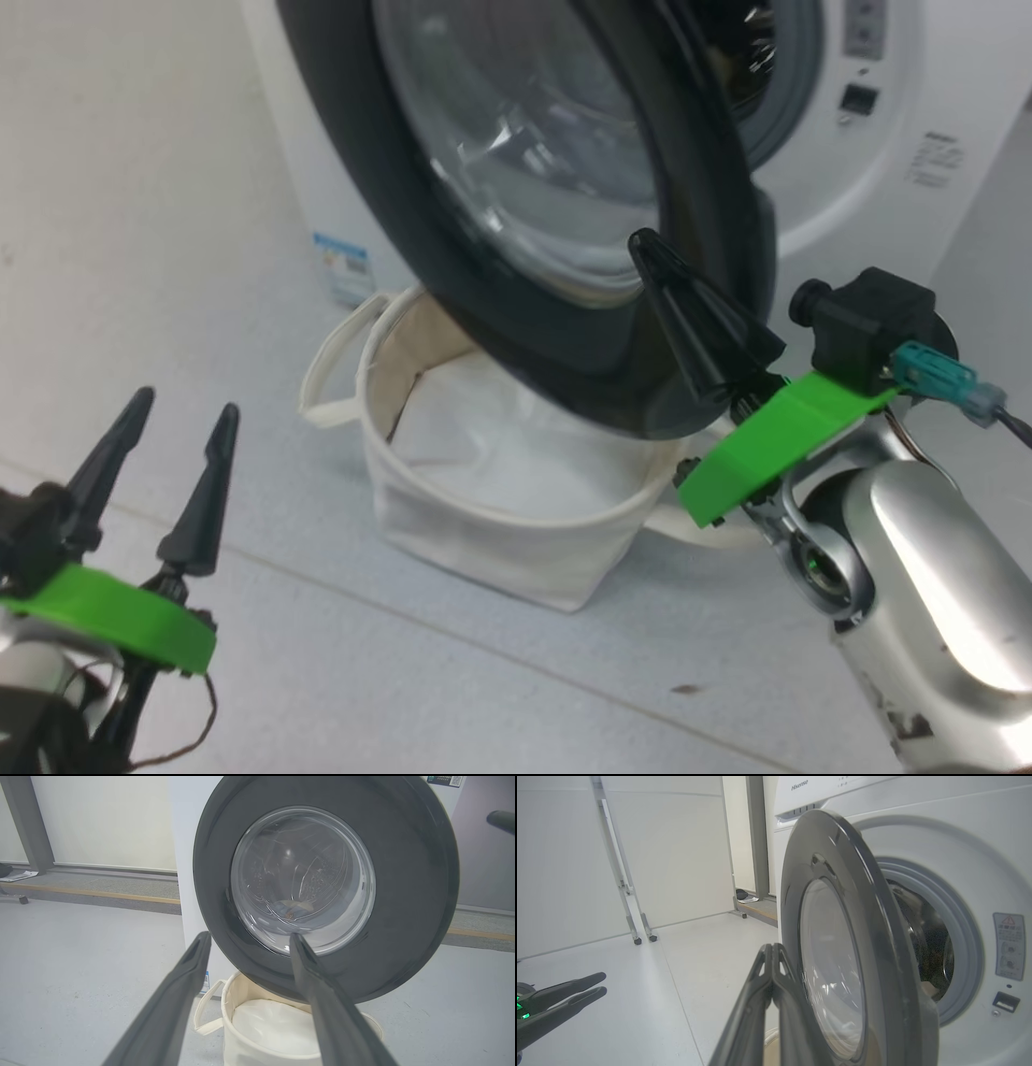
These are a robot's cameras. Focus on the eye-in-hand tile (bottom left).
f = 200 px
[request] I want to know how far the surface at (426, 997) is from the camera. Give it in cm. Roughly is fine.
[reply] Maybe 79 centimeters.
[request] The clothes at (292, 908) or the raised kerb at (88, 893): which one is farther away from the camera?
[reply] The raised kerb.
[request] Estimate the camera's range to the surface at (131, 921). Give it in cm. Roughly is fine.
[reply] About 119 centimeters from the camera.
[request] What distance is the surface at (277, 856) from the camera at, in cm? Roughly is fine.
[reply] The surface at (277, 856) sits about 47 centimeters away.
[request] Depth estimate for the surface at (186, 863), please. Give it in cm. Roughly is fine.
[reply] Estimated at 47 centimeters.
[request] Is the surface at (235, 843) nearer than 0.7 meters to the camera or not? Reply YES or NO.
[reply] YES
